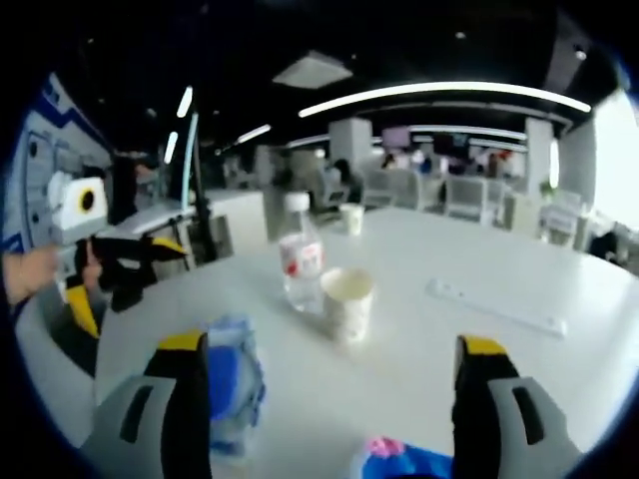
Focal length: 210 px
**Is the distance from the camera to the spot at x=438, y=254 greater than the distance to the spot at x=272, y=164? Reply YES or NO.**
NO.

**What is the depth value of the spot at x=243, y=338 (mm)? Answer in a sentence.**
It's 247 millimetres away.

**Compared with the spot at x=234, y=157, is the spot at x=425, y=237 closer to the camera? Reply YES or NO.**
YES.

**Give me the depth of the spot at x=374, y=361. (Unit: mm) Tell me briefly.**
About 222 millimetres from the camera.

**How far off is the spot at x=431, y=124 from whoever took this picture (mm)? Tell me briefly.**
Estimated at 4242 millimetres.

